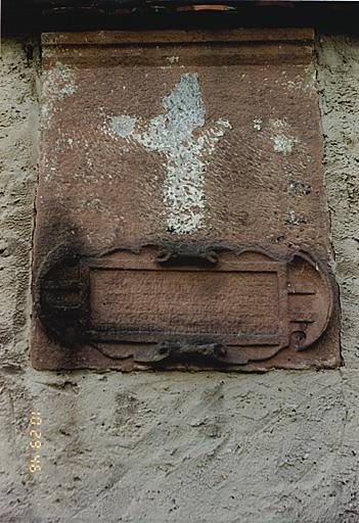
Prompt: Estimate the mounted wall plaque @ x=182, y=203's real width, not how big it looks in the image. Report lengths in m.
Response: 0.78

